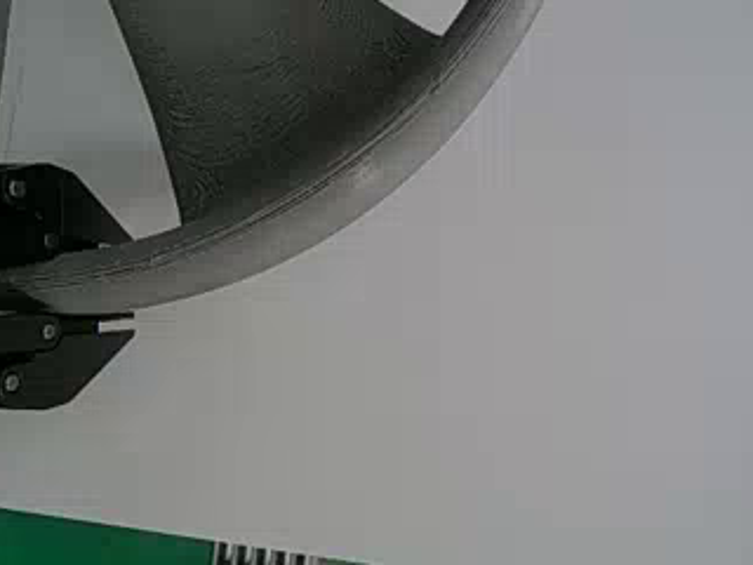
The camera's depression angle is 85°.
